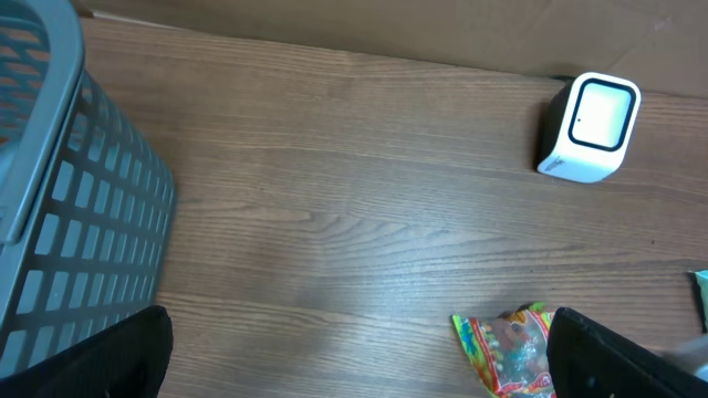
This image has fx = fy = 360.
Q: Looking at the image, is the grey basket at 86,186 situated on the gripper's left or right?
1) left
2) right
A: 1) left
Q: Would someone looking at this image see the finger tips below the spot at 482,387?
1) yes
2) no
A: 2) no
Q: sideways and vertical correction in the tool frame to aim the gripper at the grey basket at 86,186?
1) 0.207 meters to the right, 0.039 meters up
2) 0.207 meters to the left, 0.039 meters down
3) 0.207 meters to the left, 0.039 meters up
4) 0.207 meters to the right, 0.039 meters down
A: 2) 0.207 meters to the left, 0.039 meters down
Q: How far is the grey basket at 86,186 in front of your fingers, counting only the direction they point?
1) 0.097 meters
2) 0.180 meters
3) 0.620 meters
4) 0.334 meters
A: 2) 0.180 meters
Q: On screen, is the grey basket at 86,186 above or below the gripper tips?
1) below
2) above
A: 2) above
